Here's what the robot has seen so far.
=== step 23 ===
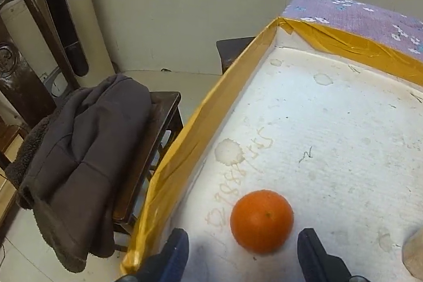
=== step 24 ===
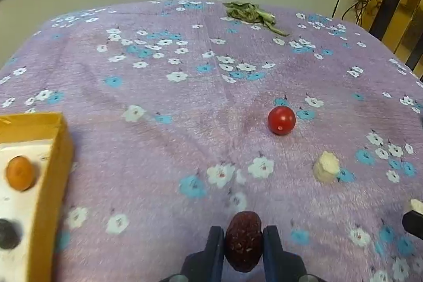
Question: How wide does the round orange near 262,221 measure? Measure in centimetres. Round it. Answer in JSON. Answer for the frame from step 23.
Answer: {"answer_cm": 3}

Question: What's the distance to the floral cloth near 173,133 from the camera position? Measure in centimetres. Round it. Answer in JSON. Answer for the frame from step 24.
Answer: {"answer_cm": 23}

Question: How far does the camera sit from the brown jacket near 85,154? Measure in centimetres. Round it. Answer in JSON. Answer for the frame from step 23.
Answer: {"answer_cm": 48}

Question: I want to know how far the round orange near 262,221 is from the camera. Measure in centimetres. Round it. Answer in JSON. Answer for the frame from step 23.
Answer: {"answer_cm": 12}

